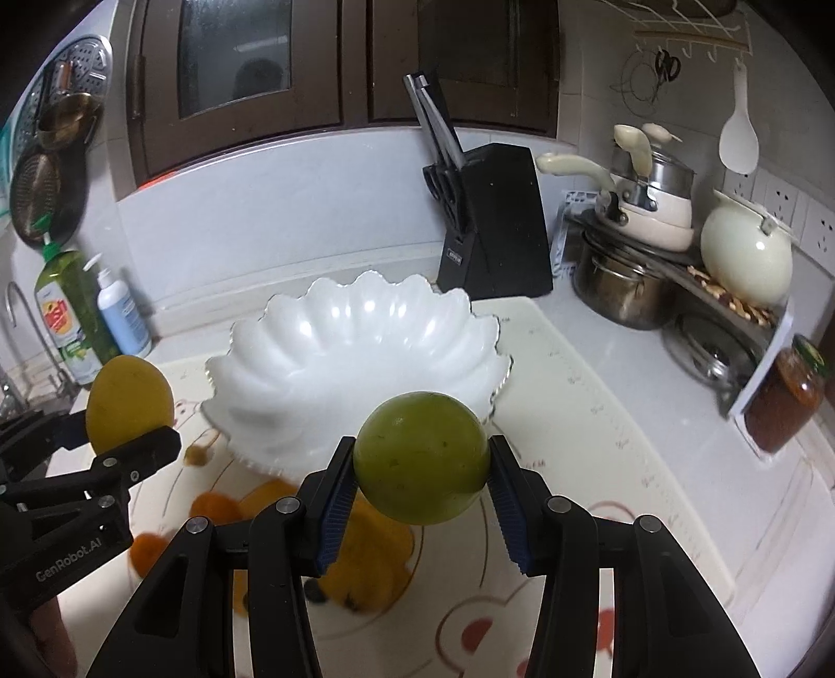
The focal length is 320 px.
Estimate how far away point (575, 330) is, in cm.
42.5
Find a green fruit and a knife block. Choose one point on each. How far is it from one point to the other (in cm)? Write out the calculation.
Green fruit: at (421, 455), depth ≈ 9.3 cm
Knife block: at (494, 255), depth ≈ 41.1 cm
Offset in the image plane ≈ 19.5 cm
Depth offset = 41.1 − 9.3 = 31.8 cm
Straight-line distance = √(offset in the image plane² + depth offset²) = √(19.5² + 31.8²) = 37.3 cm
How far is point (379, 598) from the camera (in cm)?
15.8
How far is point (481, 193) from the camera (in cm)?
34.8
